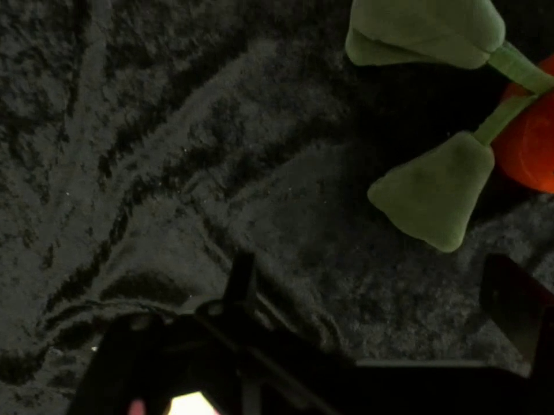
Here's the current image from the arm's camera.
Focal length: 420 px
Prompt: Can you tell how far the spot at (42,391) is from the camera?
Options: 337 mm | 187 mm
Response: 337 mm

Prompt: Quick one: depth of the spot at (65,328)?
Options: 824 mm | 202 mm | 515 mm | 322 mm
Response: 322 mm

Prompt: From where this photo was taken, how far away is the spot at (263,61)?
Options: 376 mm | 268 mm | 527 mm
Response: 268 mm

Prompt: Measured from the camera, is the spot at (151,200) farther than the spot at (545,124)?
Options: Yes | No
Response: Yes

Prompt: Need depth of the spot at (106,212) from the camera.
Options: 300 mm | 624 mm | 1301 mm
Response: 300 mm

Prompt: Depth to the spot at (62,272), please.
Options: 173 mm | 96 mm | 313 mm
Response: 313 mm

